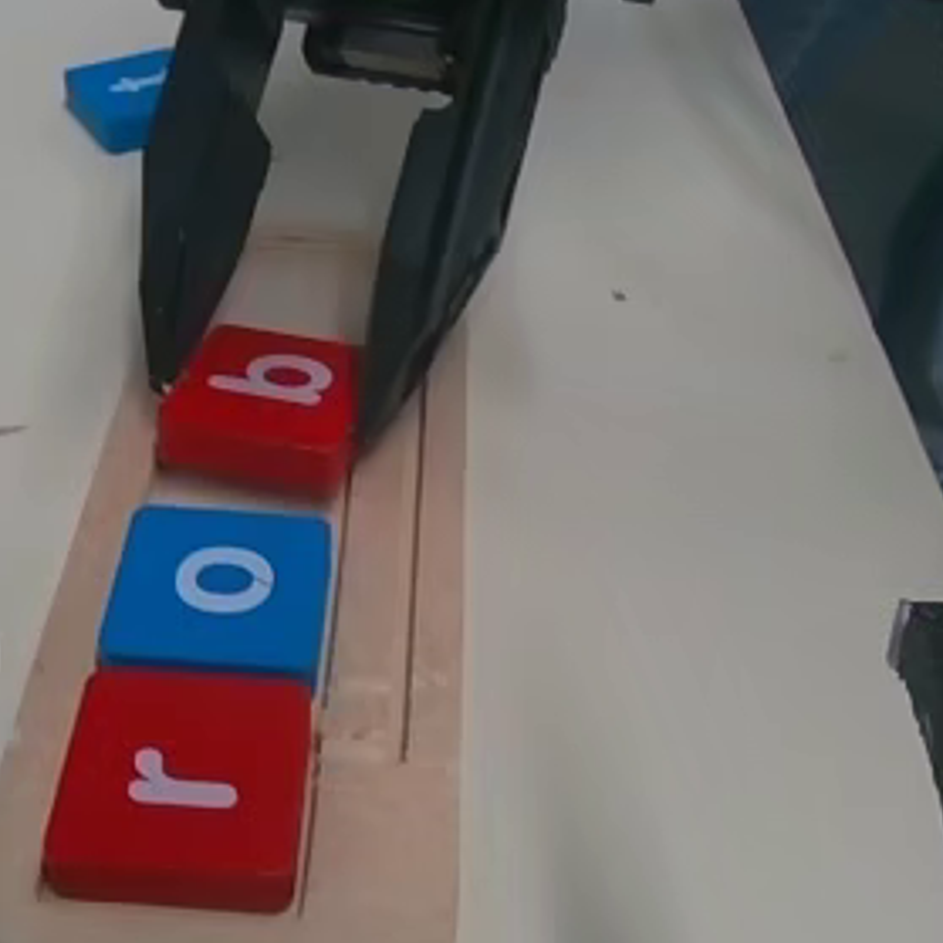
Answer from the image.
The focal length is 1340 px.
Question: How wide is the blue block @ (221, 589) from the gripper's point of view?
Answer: Approximately 0.031 metres

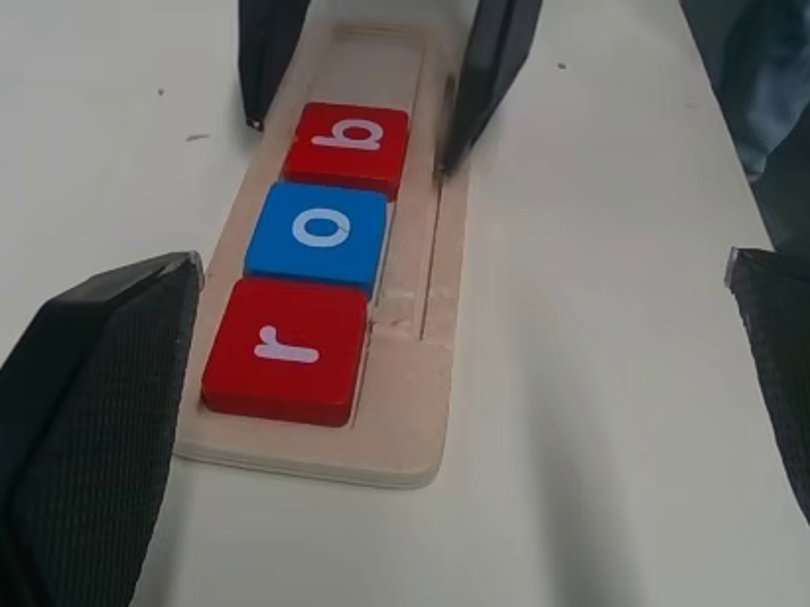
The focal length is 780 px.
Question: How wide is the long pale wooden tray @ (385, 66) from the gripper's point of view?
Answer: Approximately 0.062 metres

